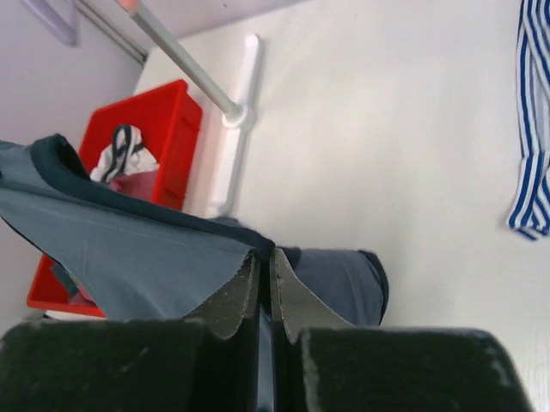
Out of the spot at pixel [159, 271] and the spot at pixel [332, 109], the one further from the camera is the spot at pixel [332, 109].
The depth of the spot at pixel [169, 160] is 575 mm.
Relative to the camera, the spot at pixel [319, 33] sits at a depth of 603 mm.
